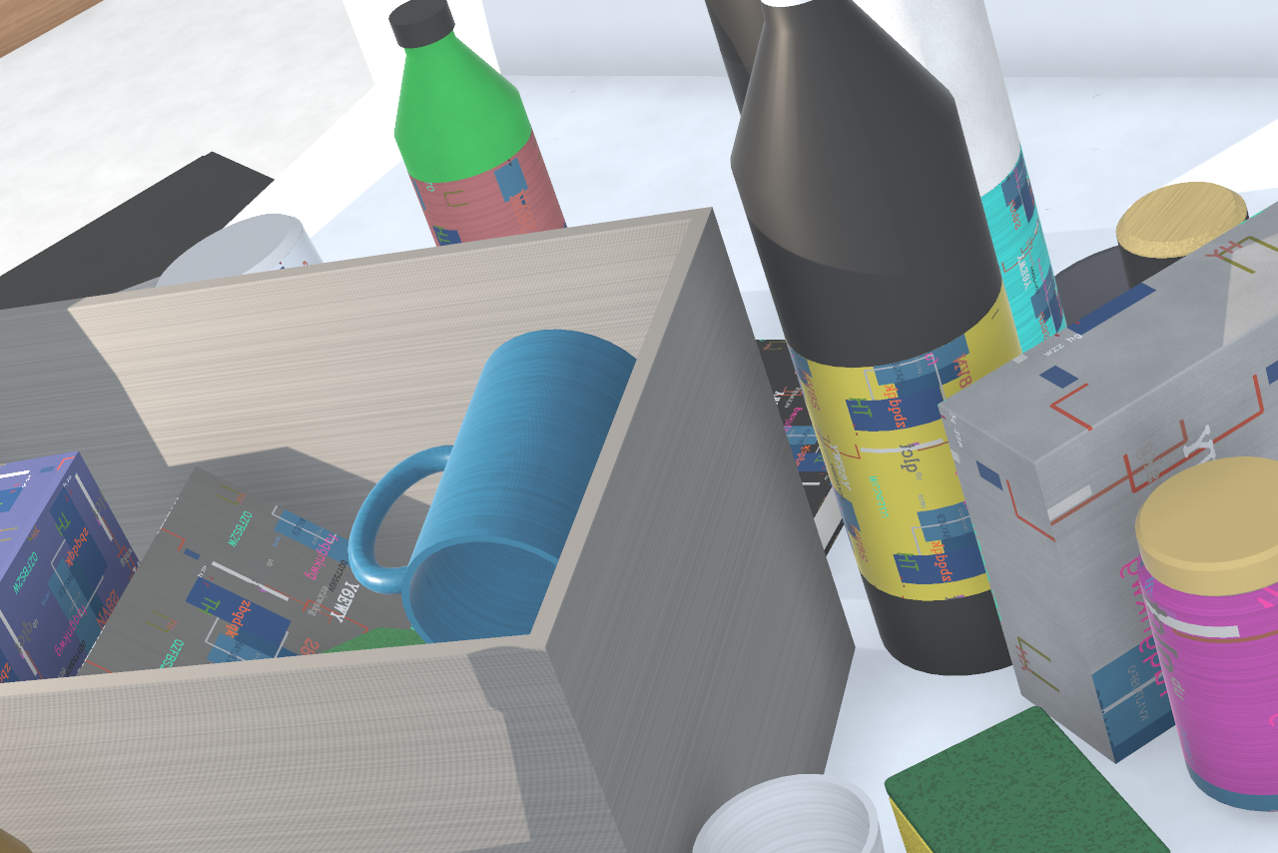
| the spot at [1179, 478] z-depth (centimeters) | 103.5 |
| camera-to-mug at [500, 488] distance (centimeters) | 101.6 |
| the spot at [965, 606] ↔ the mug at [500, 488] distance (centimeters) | 22.9 |
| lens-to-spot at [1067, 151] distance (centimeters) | 149.8 |
